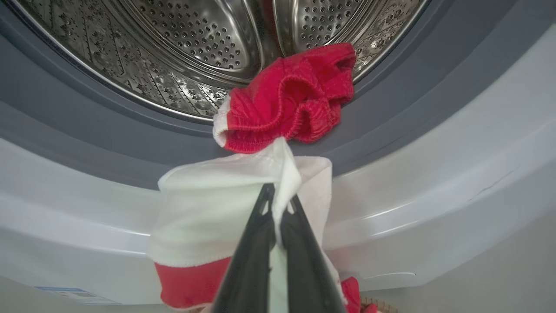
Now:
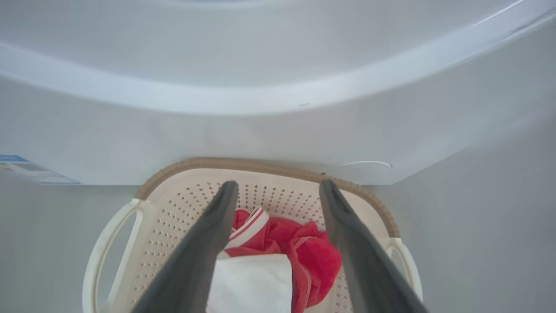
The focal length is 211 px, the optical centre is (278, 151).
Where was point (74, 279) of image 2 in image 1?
out of view
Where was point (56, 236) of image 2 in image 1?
out of view
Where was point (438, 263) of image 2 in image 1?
out of view
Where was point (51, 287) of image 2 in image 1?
out of view
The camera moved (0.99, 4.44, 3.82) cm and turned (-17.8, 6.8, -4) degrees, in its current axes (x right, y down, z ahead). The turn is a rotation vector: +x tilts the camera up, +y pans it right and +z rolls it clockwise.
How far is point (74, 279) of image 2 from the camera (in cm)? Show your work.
In image 1: out of view, so can't triangulate
Estimated depth ≈ 29.0 cm
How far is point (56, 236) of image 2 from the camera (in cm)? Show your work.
In image 1: out of view, so can't triangulate
Estimated depth ≈ 31.0 cm
